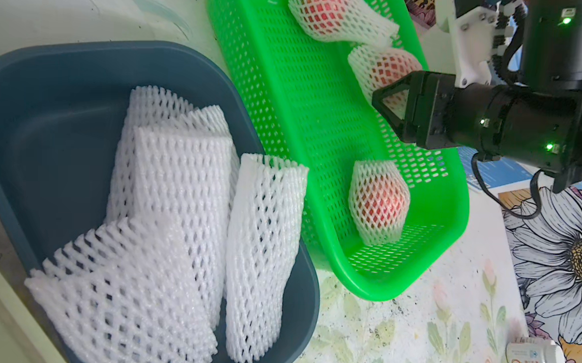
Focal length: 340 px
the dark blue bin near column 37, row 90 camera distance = 244 mm
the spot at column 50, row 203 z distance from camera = 255 mm
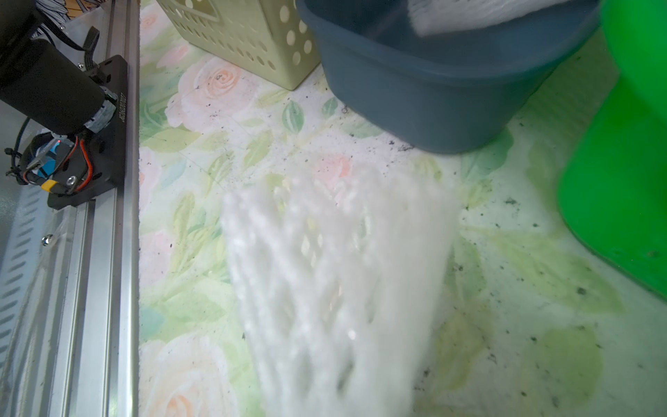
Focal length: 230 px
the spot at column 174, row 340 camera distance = 150 mm
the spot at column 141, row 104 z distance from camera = 257 mm
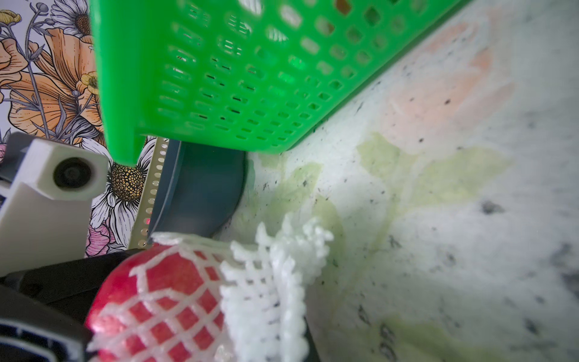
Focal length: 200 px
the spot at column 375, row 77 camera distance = 103 mm
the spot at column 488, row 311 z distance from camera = 57 mm
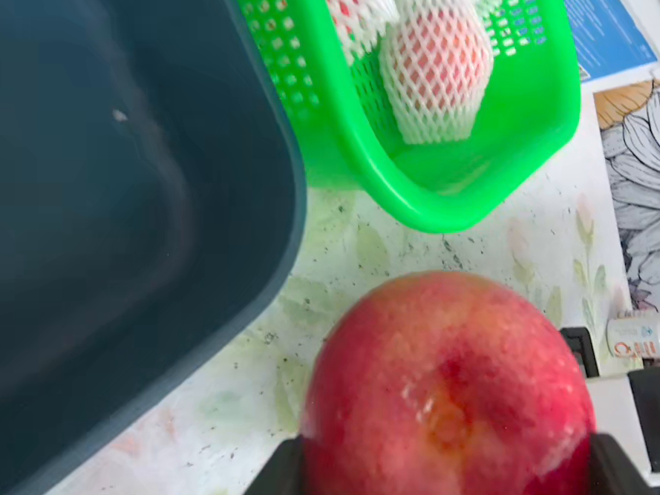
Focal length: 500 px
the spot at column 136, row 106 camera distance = 223 mm
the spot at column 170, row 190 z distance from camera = 229 mm
